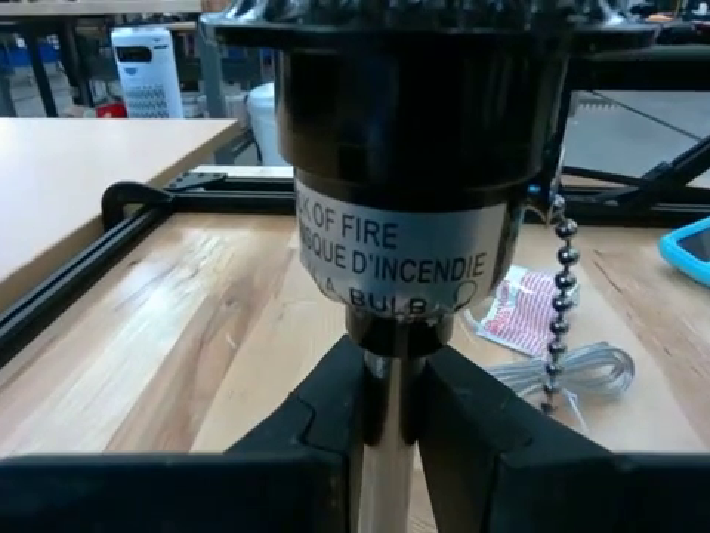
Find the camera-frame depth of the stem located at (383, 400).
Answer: 8.9cm.
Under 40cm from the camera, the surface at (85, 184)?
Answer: No.
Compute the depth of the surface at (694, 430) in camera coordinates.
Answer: 26.6cm.
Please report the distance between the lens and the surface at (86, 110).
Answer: 288.3cm.
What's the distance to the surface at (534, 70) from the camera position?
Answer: 6.3cm.
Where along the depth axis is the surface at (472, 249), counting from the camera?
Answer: 7.2cm.
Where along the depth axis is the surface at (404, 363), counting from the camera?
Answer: 8.6cm.
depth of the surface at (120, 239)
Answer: 44.8cm.
